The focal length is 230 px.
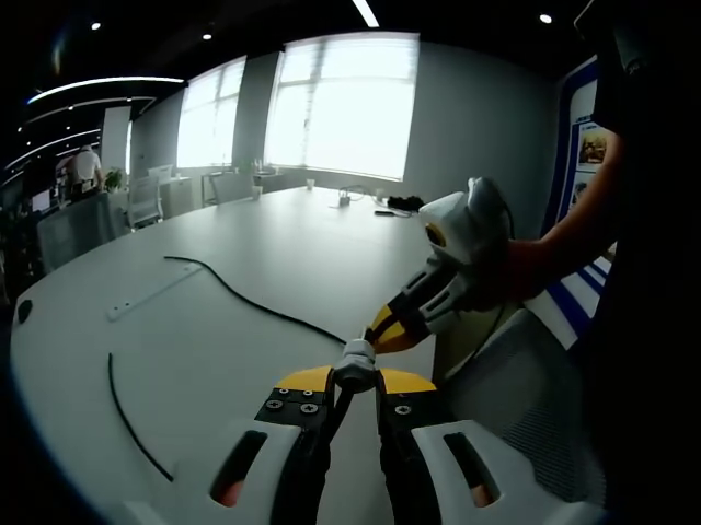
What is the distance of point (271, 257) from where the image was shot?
0.629 metres

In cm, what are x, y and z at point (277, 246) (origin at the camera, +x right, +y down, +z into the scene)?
(-24.1, -5.9, 70.2)

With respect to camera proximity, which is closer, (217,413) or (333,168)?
(217,413)

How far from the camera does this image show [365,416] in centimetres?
25.1

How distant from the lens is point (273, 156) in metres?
2.849

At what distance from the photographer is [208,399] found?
22.2 cm

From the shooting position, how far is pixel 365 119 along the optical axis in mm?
2242

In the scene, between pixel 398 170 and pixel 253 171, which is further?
pixel 253 171

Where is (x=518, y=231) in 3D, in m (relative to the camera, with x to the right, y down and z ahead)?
(1.678, -0.349, 1.920)

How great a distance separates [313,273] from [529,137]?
2441 millimetres

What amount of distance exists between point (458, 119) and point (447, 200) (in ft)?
7.598

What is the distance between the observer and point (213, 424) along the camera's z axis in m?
0.193

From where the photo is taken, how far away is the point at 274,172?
2810 mm

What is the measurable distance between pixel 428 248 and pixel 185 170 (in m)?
4.876

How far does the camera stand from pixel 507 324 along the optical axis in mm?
255

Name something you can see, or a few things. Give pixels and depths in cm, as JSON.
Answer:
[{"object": "gland", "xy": [355, 358], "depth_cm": 12.3}]

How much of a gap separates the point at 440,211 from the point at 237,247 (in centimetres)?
64.3

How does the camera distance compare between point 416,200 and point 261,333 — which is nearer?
point 261,333
